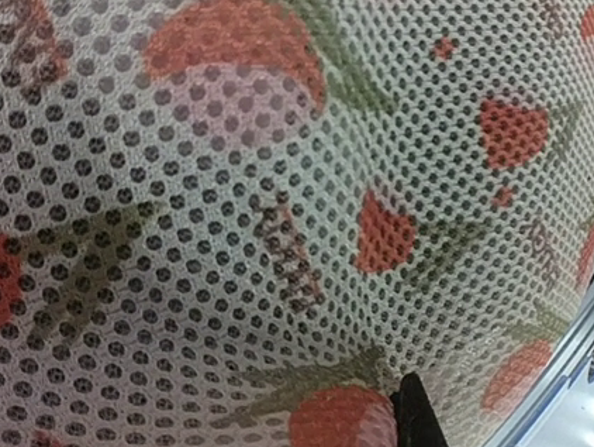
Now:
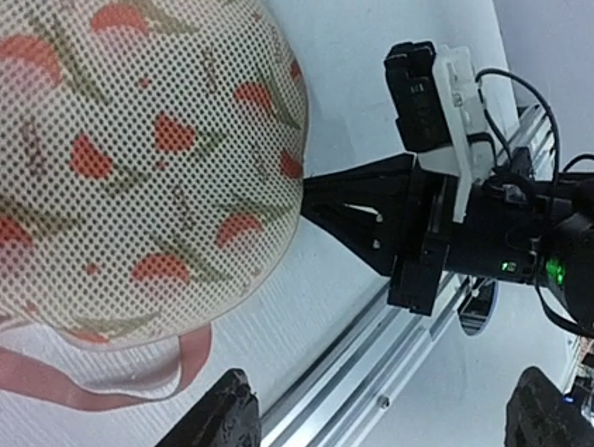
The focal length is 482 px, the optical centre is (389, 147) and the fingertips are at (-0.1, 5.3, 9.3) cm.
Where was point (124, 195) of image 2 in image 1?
[444, 276]
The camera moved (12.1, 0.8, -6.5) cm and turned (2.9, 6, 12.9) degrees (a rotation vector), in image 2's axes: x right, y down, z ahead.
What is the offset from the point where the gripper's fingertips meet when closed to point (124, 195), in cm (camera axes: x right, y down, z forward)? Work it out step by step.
Match in image 1: (444, 276)
Lens distortion: too large to triangulate
Depth ≈ 17.8 cm
Right of the camera ≈ -11.0 cm
Down from the camera ≈ 2.0 cm
Offset = (right, down, depth) − fingertips = (-11.0, 2.0, 17.8) − (-0.1, 5.3, 9.3) = (-10.9, -3.3, 8.5) cm
Between the fingers? no
